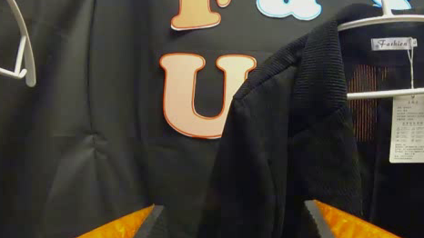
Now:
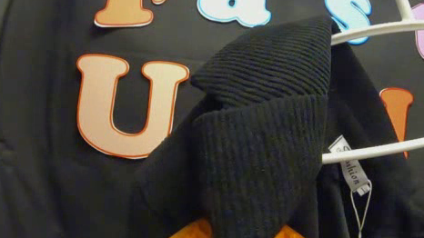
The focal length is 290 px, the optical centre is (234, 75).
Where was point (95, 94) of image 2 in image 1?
[177, 86]
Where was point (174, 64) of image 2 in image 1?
[243, 56]
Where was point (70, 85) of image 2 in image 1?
[154, 81]
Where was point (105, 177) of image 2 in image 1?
[187, 157]
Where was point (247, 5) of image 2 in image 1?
[300, 1]
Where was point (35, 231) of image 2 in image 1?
[122, 209]
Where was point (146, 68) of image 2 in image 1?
[220, 61]
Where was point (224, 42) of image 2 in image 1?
[284, 35]
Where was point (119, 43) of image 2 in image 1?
[194, 42]
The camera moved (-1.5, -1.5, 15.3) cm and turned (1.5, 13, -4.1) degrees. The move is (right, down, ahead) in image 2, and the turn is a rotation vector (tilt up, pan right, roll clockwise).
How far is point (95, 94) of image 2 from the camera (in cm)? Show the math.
In image 1: (177, 86)
Lens distortion: too large to triangulate
Depth by eye: about 81.0 cm
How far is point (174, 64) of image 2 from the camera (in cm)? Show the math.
In image 1: (243, 56)
Lens distortion: small
Corrected for the turn = (243, 56) rotated by (-1.5, -13, 4.1) degrees = (178, 62)
Parallax in x = 178 - 174 = 4 px, too small to triangulate
Depth by eye: about 85.9 cm
